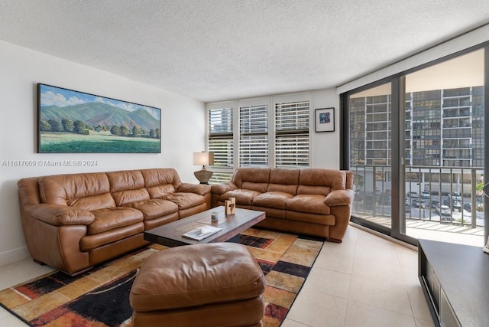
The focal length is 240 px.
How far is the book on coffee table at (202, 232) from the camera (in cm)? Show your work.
Endpoints: (182, 235), (222, 229)
Real span ≈ 37.3 cm
Span in pixels = √((222 - 182)² + (235 - 229)²) = 40 px
Depth = focal length × real span / span in pixels = 240 × 37.3 / 40 = 223.8 cm
